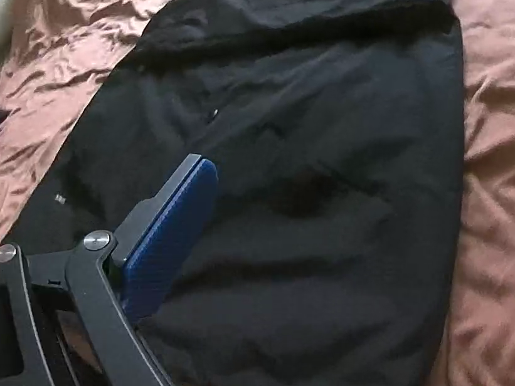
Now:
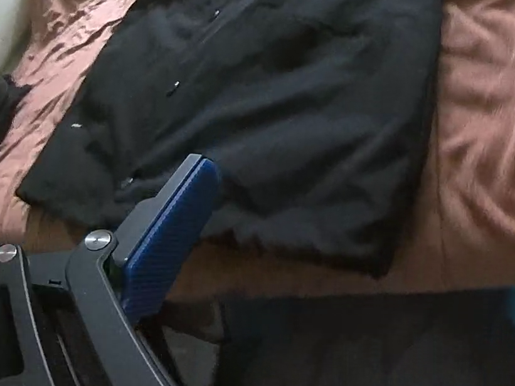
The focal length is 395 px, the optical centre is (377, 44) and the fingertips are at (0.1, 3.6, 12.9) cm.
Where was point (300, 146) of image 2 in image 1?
[317, 318]
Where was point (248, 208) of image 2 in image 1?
[272, 373]
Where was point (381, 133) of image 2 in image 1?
[401, 324]
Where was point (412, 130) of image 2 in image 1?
[430, 320]
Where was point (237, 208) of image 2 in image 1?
[262, 372]
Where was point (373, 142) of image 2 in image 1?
[393, 332]
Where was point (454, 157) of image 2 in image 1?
[464, 340]
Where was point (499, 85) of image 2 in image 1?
[511, 273]
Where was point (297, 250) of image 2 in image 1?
out of view
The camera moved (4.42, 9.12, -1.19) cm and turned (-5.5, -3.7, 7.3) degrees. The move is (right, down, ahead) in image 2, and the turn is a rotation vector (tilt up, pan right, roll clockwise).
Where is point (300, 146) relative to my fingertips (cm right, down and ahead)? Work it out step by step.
In image 1: (317, 318)
Lens distortion: too large to triangulate
Depth by eye ≈ 22.0 cm
Right of the camera ≈ -4.5 cm
Down from the camera ≈ 5.9 cm
Offset = (right, down, depth) − fingertips = (-4.5, 5.9, 22.0) − (0.1, 3.6, 12.9) = (-4.6, 2.3, 9.1) cm
Would the fingertips close on that exact spot? no
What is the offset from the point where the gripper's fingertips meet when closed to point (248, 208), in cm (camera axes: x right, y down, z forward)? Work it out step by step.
In image 1: (272, 373)
Lens distortion: too large to triangulate
Depth by eye ≈ 19.8 cm
Right of the camera ≈ -7.2 cm
Down from the camera ≈ 9.1 cm
Offset = (right, down, depth) − fingertips = (-7.2, 9.1, 19.8) − (0.1, 3.6, 12.9) = (-7.3, 5.5, 6.9) cm
Would the fingertips close on that exact spot? no
